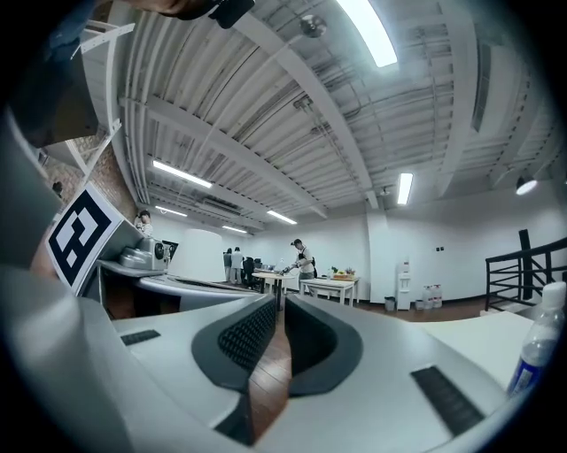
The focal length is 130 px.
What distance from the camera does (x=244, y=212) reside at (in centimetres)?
485.1

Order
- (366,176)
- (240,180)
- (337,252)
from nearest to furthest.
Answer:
(366,176), (240,180), (337,252)

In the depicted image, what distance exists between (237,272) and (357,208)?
472.7 centimetres

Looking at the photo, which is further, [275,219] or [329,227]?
[275,219]

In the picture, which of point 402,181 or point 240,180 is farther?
point 240,180

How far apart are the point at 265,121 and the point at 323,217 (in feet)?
10.227

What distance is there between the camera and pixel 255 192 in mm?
3560

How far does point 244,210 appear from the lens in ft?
15.248

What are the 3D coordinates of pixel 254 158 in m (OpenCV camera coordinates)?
(-0.511, -1.210, 2.196)

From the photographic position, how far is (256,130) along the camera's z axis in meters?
1.758

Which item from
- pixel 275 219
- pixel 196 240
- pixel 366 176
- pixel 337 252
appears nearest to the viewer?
pixel 196 240

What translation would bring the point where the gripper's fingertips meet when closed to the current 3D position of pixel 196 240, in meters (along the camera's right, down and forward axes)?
(-0.275, -0.009, 0.279)

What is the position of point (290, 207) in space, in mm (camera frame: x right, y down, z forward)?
(224, -634, 4386)

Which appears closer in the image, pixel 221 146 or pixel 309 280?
pixel 221 146

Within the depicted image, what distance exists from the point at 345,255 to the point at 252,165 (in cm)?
327.8

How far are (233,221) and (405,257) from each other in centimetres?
559.0

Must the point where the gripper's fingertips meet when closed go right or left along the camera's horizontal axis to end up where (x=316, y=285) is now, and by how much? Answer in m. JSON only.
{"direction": "right", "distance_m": 0.530}

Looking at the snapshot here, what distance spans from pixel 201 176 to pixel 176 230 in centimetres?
267.0

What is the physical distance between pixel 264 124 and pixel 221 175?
1.724 meters

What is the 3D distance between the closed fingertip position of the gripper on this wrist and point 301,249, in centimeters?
270.6

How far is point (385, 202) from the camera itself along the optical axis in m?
3.041

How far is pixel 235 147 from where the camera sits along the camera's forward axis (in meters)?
1.907

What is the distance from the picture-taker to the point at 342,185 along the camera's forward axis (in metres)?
2.916

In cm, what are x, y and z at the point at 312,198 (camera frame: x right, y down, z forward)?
(78.2, -75.6, 351.1)

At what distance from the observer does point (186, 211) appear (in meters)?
4.174

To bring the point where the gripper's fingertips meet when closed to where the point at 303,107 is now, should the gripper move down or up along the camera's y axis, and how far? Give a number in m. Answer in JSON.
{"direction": "up", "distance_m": 1.567}

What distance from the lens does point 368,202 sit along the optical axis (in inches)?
128.30
